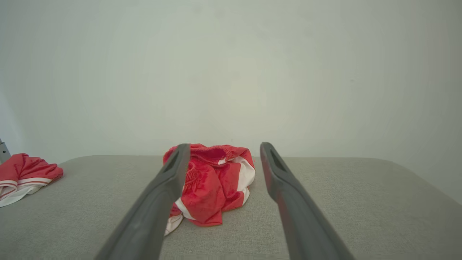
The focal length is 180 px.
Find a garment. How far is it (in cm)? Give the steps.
Pixel: (220, 172)
Opposite edges: (203, 226), (227, 145)
Size in the image = sqrt((227 - 203)**2 + (226 - 145)**2) = 84 px
Actual size ~ 14.2 cm
Depth = focal length * actual size / size in the image = 180 * 14.2 / 84 = 30.4 cm
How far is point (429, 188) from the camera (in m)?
0.35
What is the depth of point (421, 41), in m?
0.49
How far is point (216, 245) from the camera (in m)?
0.25
